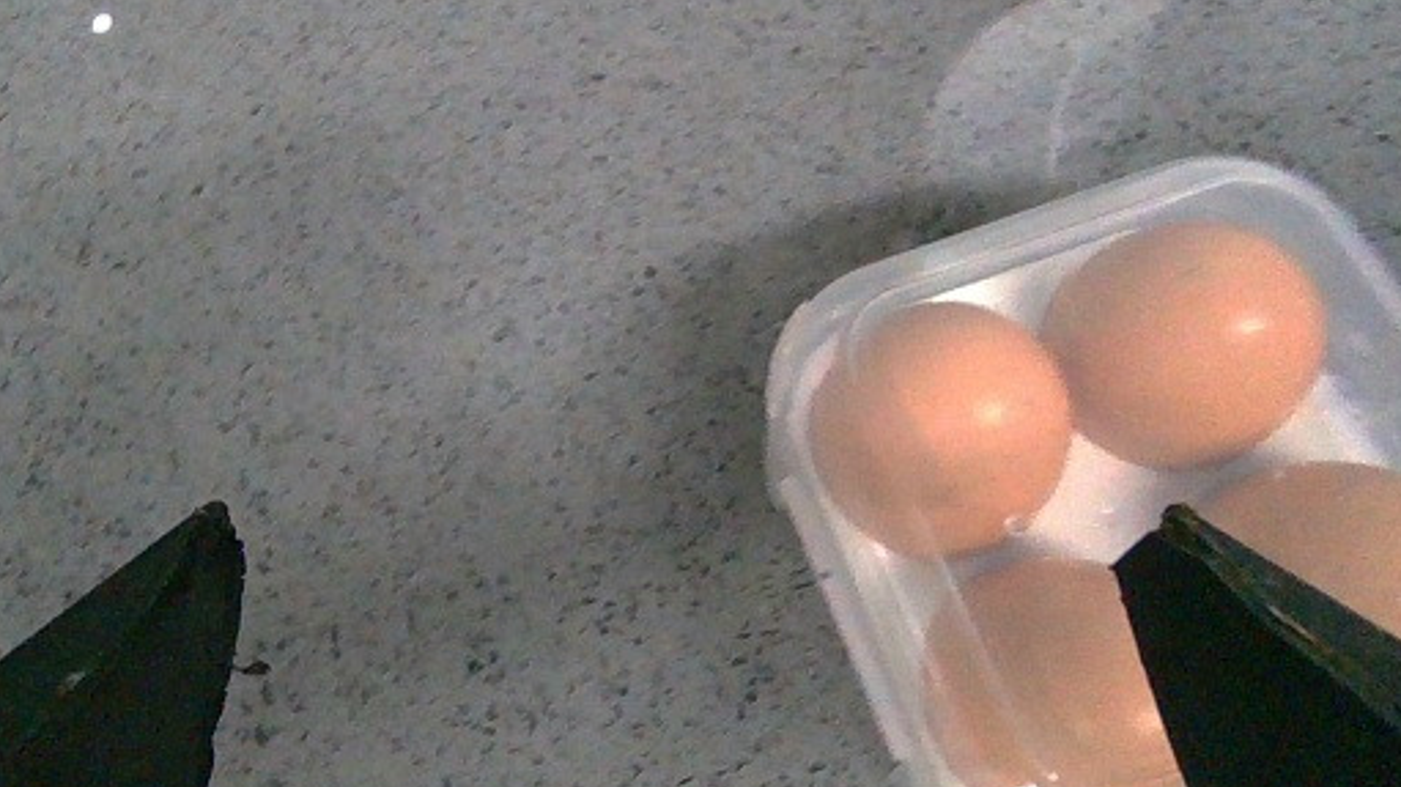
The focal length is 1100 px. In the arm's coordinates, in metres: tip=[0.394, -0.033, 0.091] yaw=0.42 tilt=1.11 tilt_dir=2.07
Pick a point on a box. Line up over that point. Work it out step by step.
Box: at (843, 544)
Going straight down, the gripper lands at: (705, 780)
Gap right in the image ≈ 0.026 m
Gap up in the image ≈ 0.030 m
Image right, in the arm's axes = (cos(yaw), sin(yaw)) = (cos(0.42), sin(0.42)) = (0.913, 0.408)
Image up, in the arm's axes = (-sin(yaw), cos(yaw)) = (-0.408, 0.913)
Move = gap right * image right + gap up * image up = 0.026 * (0.913, 0.408) + 0.030 * (-0.408, 0.913) = (0.011, 0.038) m
Goal = tip + move = (0.394, -0.033) + (0.011, 0.038) = (0.405, 0.005) m
Length of the move = sqrt(0.011^2 + 0.038^2) = 0.040 m
Lined up to begin with (within 0.02 m)? 0.040 >= 0.02, so no
